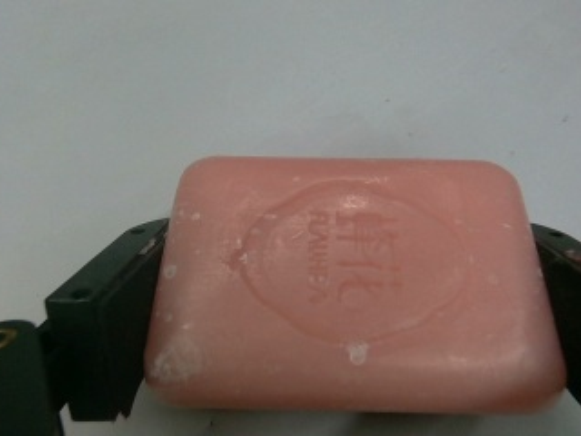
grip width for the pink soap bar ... 4.7 centimetres
